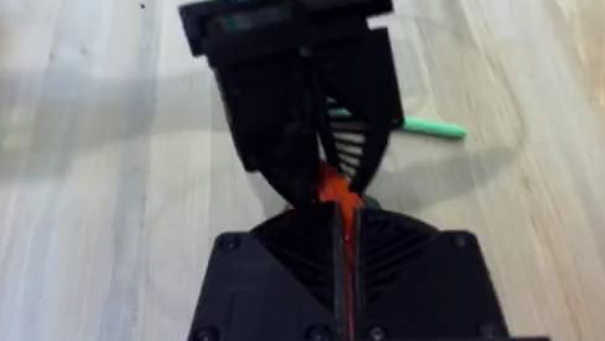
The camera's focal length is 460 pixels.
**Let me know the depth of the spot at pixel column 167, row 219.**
0.335m

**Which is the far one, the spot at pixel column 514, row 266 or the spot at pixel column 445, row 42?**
the spot at pixel column 445, row 42

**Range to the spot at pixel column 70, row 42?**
0.413m

